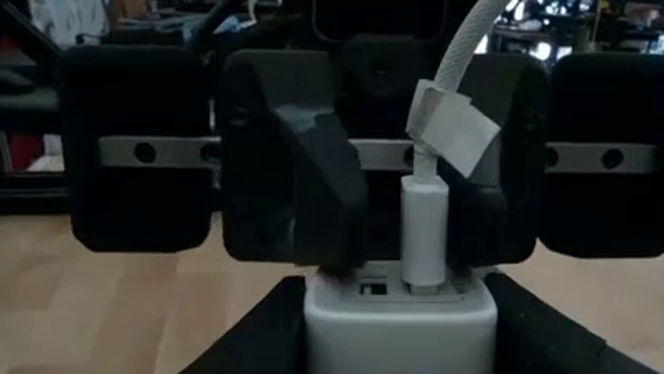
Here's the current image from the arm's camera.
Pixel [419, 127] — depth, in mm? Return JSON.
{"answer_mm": 93}
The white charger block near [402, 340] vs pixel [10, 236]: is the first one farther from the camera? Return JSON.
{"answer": false}
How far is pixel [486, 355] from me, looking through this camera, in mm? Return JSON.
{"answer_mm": 83}
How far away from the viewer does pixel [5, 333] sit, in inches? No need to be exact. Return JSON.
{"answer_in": 14}
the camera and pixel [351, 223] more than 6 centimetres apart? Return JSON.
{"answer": true}
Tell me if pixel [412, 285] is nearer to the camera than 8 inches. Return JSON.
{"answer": true}
